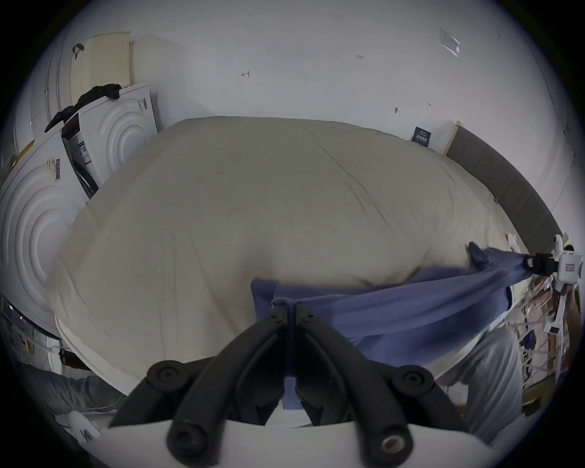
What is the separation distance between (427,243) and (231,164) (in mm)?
505

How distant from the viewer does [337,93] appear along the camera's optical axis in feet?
2.602

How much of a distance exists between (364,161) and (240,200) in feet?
1.357

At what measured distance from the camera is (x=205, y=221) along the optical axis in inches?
11.20

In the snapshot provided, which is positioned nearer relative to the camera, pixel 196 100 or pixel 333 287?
pixel 333 287

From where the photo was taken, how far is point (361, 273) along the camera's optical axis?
0.245 metres

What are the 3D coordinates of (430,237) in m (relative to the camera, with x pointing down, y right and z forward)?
(0.007, 0.304, 0.306)

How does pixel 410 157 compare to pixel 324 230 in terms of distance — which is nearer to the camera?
pixel 324 230

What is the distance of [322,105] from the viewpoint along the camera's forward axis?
85.7 cm

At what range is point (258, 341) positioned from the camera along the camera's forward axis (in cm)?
6.9

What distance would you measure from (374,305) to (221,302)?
0.179 metres

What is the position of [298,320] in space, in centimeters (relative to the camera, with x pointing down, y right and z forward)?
(4.6, 0.3, 8.7)

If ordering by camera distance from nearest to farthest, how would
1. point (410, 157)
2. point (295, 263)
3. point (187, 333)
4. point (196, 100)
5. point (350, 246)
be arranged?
point (187, 333) → point (295, 263) → point (350, 246) → point (410, 157) → point (196, 100)

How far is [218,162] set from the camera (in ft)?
1.371

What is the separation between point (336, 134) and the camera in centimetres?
66.1

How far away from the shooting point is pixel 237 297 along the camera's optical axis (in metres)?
0.208

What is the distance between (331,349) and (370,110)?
1270mm

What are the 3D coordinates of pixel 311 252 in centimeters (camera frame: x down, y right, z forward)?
(2.8, 2.8, 26.1)

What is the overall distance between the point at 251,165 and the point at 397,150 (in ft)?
2.270

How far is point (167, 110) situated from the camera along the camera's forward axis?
746mm

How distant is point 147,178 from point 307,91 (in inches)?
37.28

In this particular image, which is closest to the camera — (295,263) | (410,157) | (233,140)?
(295,263)

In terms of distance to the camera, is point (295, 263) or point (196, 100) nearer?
point (295, 263)
